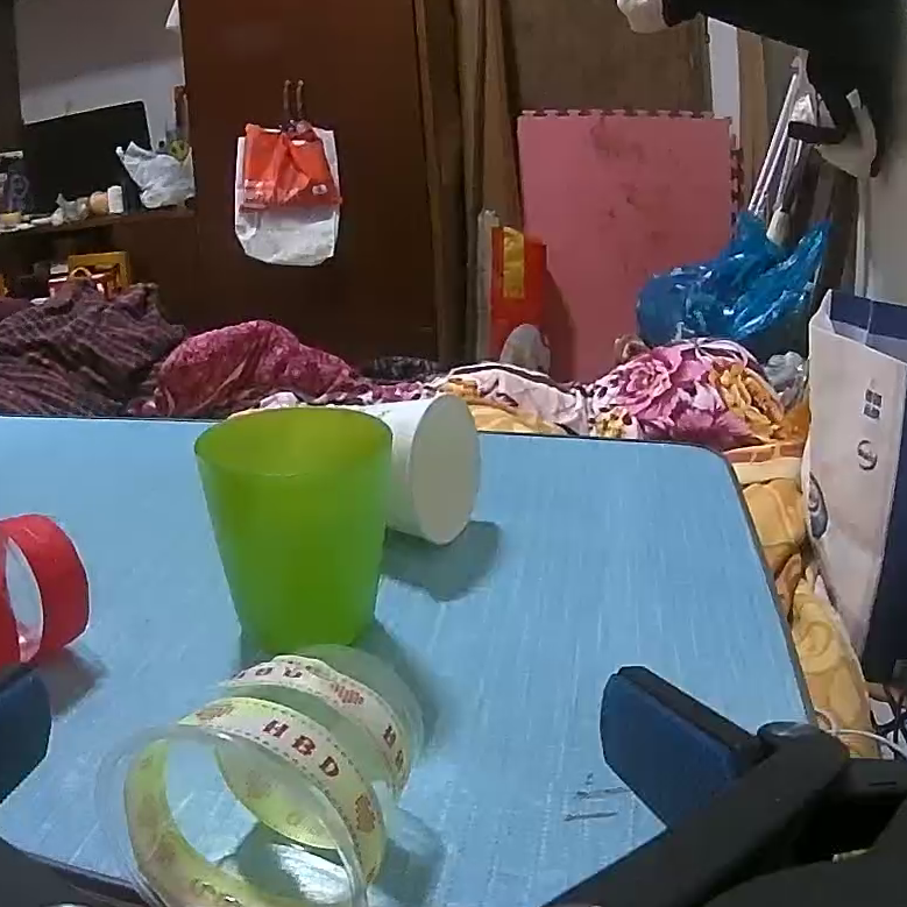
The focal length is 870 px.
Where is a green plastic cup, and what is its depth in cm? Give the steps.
Pixel: (295, 486)
Opposite edges: (216, 539), (385, 517)
Size in the image = √((385 − 216)² + (539 − 517)²) = 170 px
Real size ≈ 6.2 cm
Depth = focal length × real size ÷ size in the image = 870 × 6.2 ÷ 170 = 31.7 cm
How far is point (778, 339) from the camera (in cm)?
138.1
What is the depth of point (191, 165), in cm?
270.9
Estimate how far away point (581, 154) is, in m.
2.643
